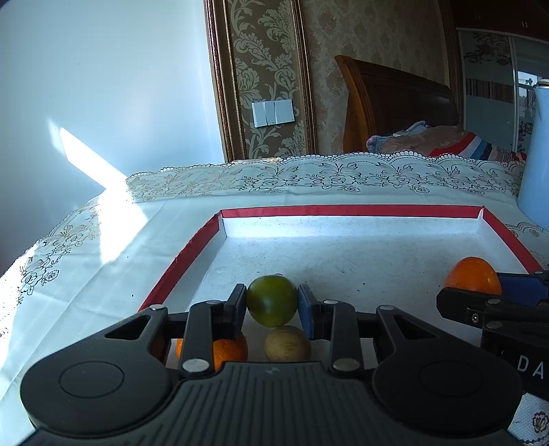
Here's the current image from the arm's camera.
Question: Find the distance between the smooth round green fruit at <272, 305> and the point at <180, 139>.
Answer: 78cm

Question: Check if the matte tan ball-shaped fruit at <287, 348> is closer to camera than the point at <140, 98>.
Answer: Yep

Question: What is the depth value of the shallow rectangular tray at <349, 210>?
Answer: 26cm

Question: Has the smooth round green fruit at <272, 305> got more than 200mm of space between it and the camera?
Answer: Nope

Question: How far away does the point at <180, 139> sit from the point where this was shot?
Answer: 78cm

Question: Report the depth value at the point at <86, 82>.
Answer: 53cm

